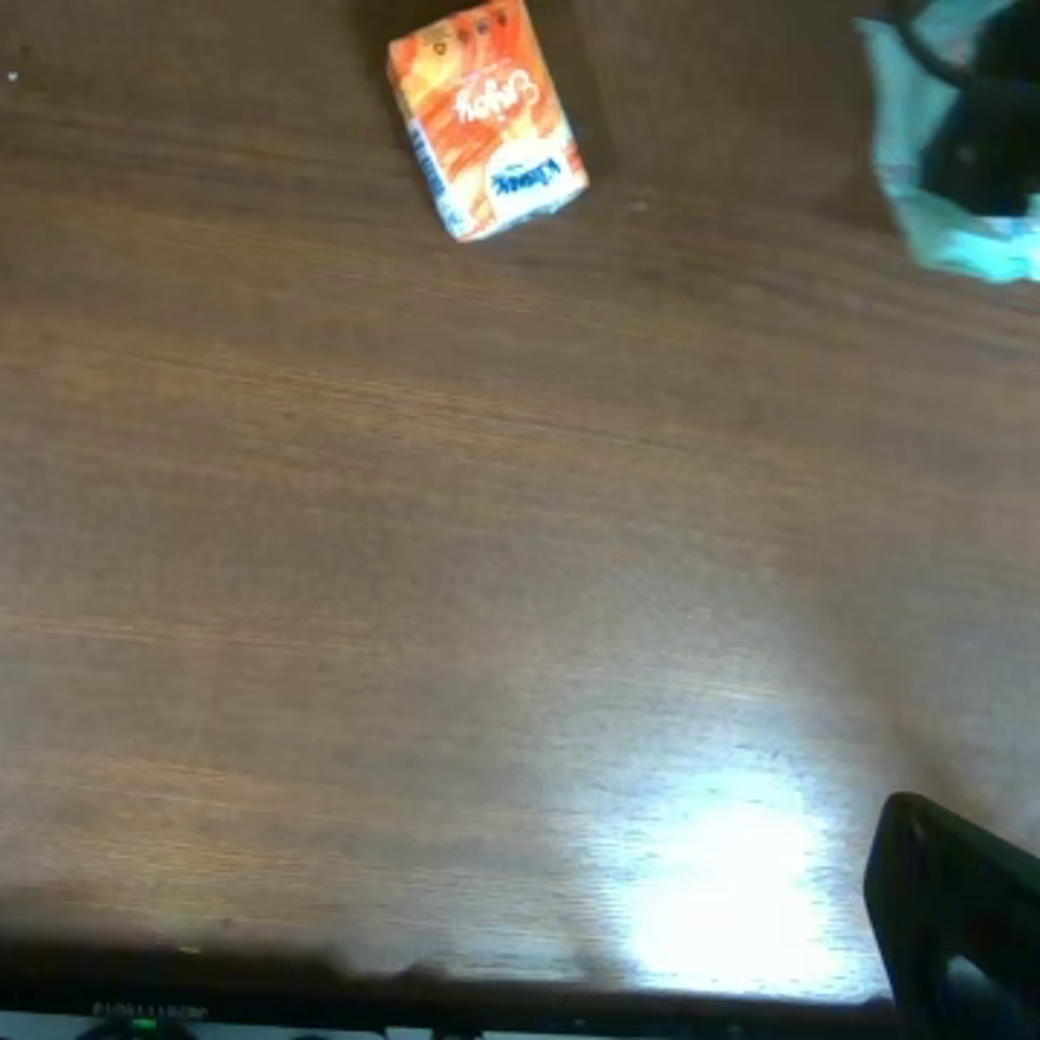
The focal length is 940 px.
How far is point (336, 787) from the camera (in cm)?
39.6
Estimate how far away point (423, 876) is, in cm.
40.7
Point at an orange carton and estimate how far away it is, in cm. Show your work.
Location: (472, 76)
Opposite edges: (414, 147), (555, 94)
Size in pixels = √((555 - 414)² + (147 - 94)²) = 151 px
Real size ≈ 5.5 cm
Distance from the camera = focal length · real size / size in pixels = 940 · 5.5 / 151 = 34.2 cm
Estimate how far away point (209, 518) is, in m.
0.37
